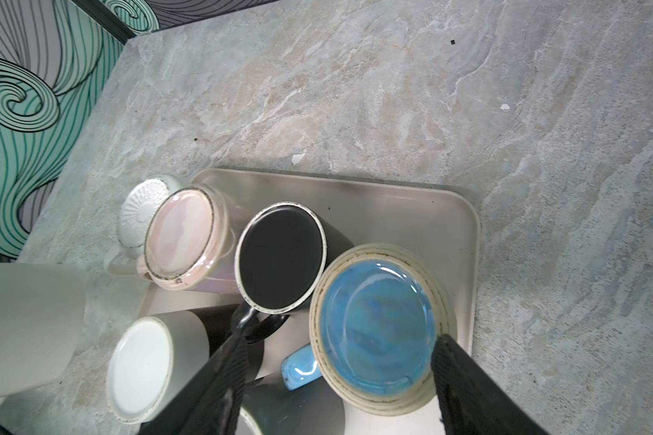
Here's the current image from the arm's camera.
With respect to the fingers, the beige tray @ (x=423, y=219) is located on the right.
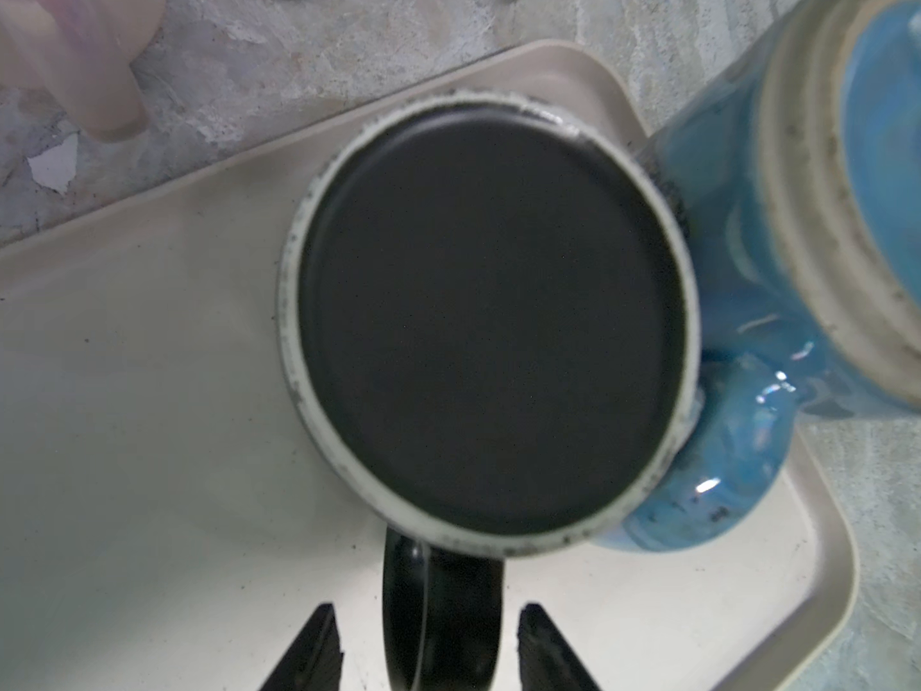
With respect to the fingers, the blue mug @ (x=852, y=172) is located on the right.
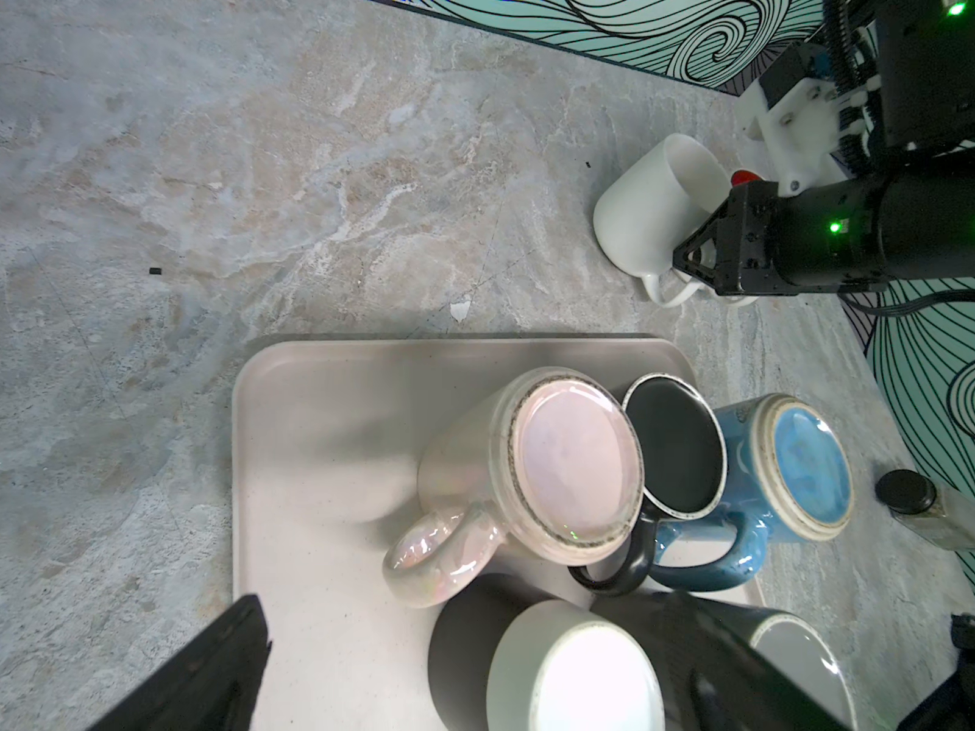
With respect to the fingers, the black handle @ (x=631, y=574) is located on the right.
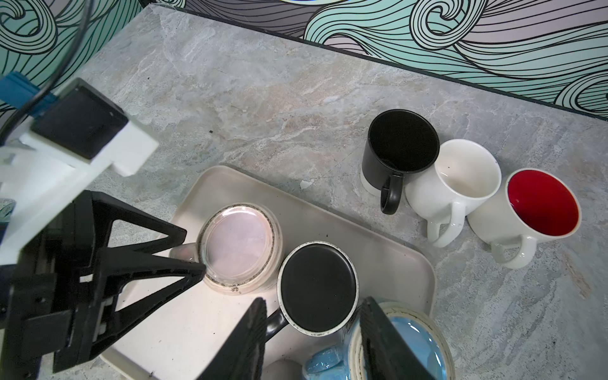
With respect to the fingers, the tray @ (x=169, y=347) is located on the left.
